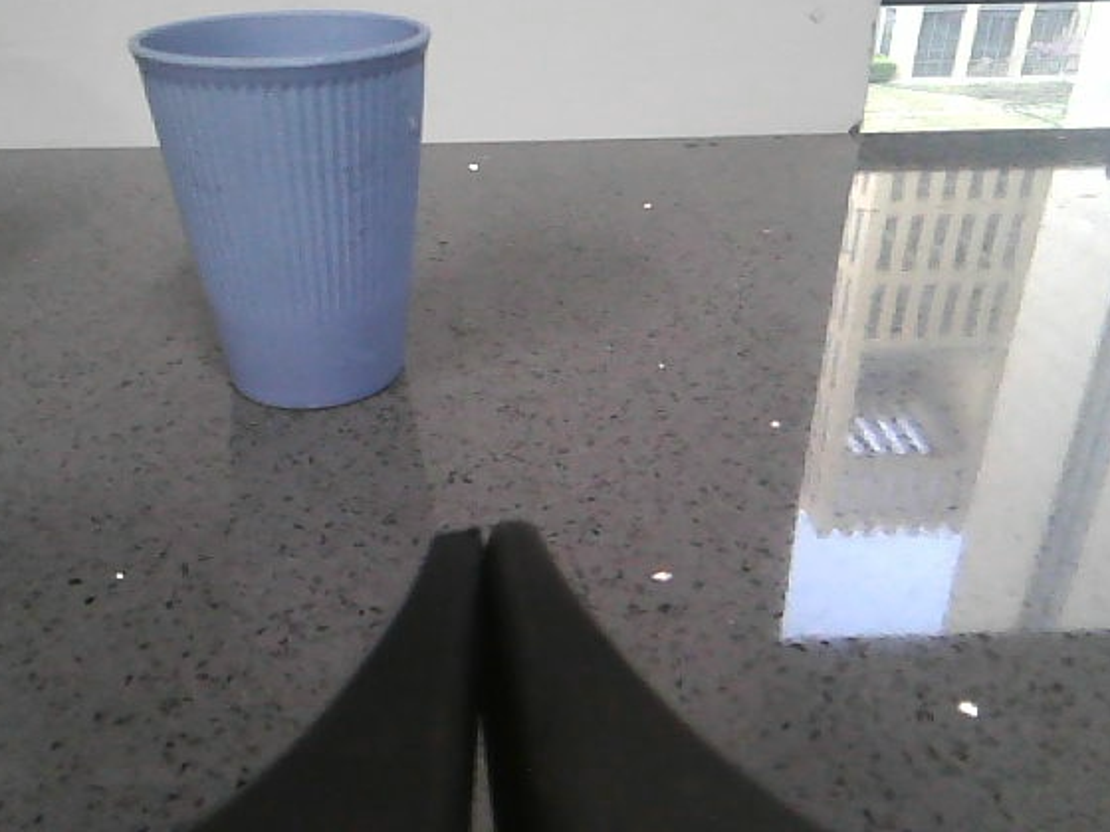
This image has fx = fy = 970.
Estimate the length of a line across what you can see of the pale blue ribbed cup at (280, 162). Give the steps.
Actual size ≈ 13.0 cm
Edge pixels: (280, 12), (280, 405)
Size in pixels = 405 - 12 = 393 px
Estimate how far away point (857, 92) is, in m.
0.562
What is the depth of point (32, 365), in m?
0.328
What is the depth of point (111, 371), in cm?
32.3
